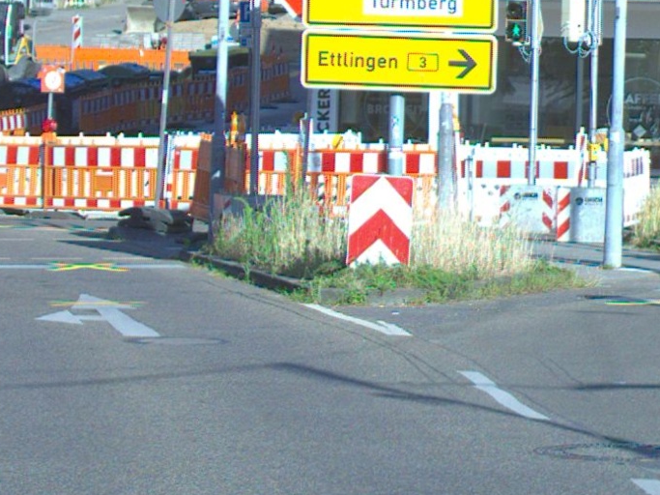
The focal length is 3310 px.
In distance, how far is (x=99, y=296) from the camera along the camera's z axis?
26.3 metres

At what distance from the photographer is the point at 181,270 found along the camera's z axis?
30.9 metres

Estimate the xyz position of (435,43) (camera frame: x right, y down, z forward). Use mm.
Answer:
(922, -1780, 29071)

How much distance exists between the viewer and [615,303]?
26761 mm

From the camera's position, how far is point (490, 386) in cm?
1886

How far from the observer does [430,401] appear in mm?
17972

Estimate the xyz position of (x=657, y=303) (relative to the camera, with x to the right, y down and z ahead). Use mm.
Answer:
(2647, 451, 26723)

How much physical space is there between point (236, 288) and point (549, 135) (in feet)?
73.7

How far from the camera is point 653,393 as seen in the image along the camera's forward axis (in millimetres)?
18706

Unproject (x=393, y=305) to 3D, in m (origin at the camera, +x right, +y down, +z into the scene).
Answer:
(0.51, 0.46, 26.44)

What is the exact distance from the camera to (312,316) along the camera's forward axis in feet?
80.4

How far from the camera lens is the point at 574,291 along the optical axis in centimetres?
2818

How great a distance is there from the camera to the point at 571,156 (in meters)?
45.5
